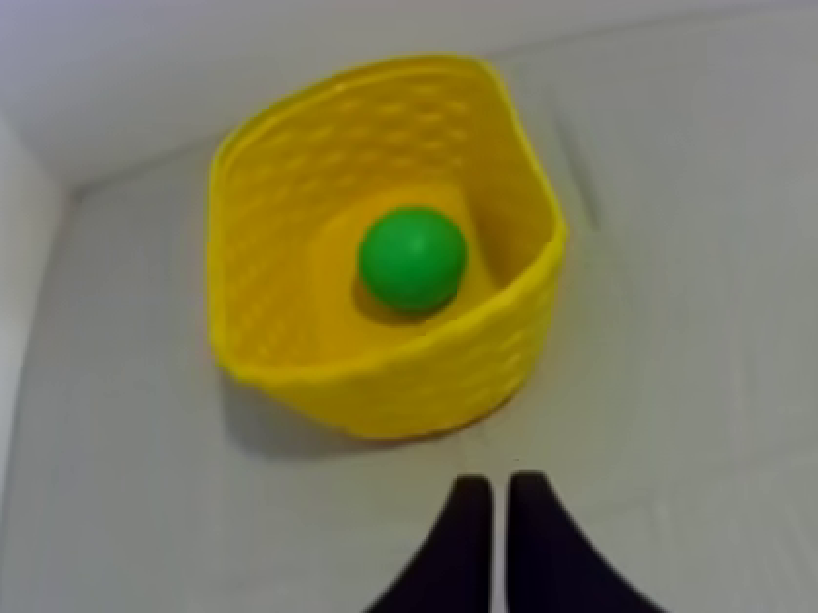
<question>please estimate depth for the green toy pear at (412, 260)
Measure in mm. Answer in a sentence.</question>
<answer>In this image, the depth of the green toy pear at (412, 260) is roughly 449 millimeters.</answer>
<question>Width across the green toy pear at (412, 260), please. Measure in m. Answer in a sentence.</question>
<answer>In reality, the green toy pear at (412, 260) is 0.065 meters wide.</answer>
